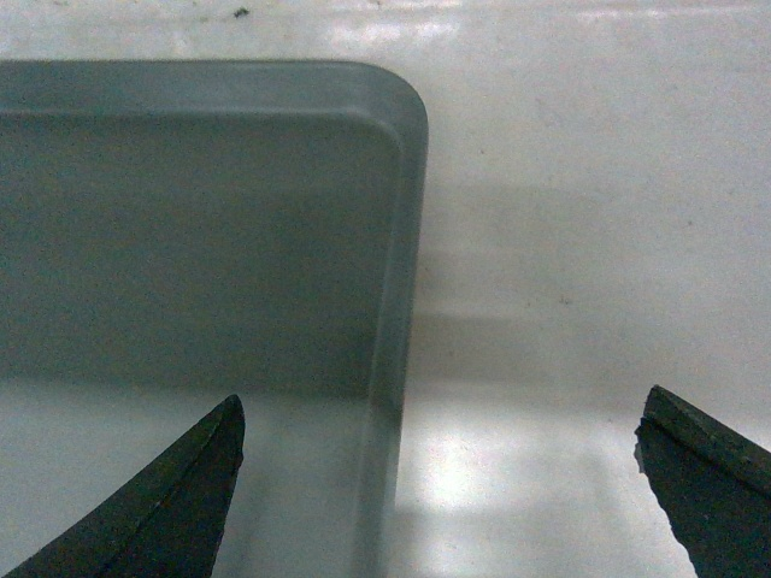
The gripper's vertical error to the tray near (194,216), expressed in its own frame, is 1.1 cm up.
Counting only the direction the gripper points, the tray near (194,216) is ahead of the jaw tips by 7.9 cm.
In this image, the tray near (194,216) sits on the gripper's left.
